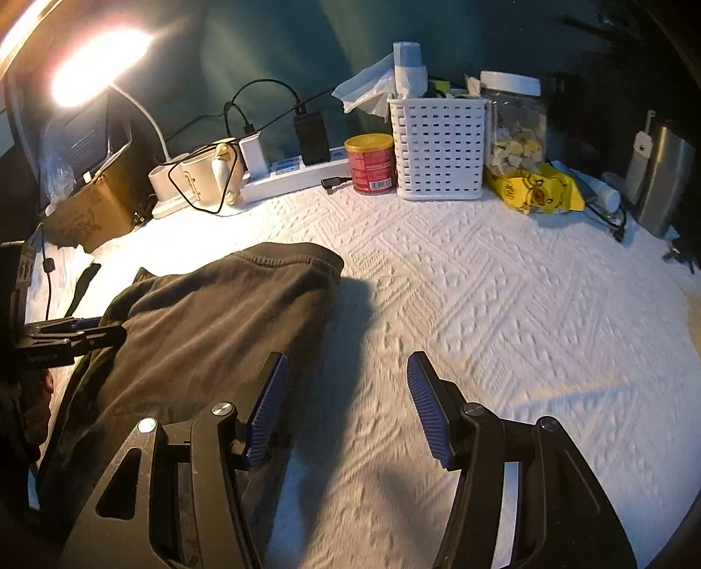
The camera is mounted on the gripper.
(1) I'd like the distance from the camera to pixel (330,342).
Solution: 7.0 in
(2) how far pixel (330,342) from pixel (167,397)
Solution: 4.7 in
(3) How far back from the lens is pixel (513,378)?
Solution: 5.3 in
